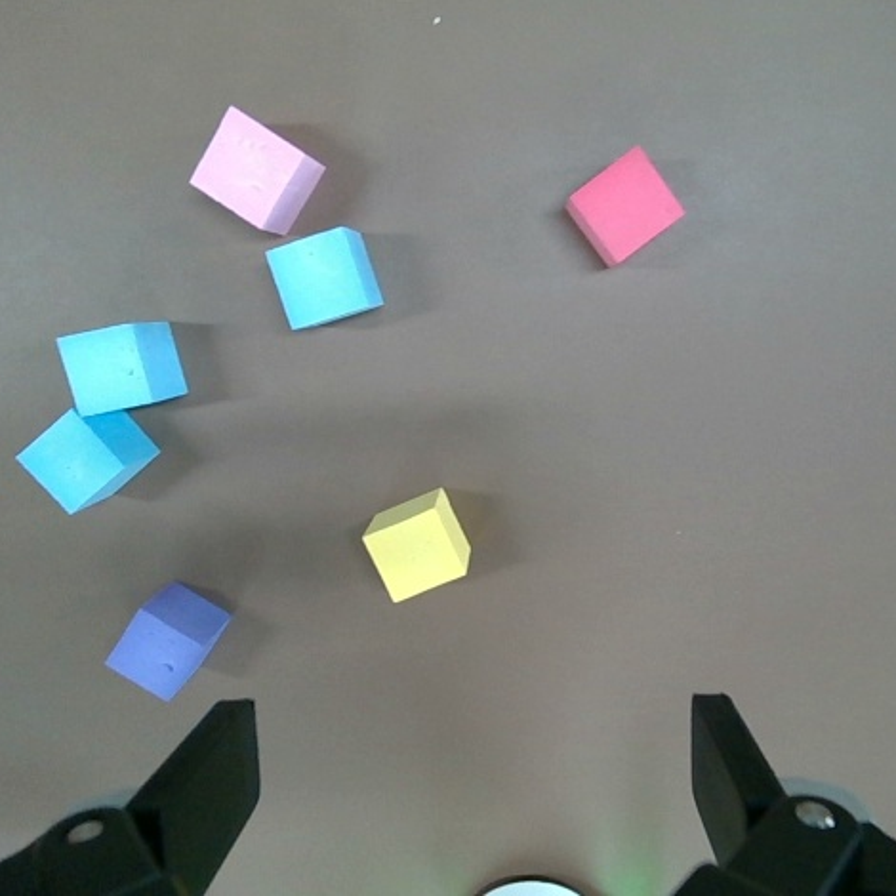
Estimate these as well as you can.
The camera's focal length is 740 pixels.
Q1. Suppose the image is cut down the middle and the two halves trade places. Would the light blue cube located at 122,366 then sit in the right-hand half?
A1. yes

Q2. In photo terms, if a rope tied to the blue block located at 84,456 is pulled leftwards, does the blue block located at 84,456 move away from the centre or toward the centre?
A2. away from the centre

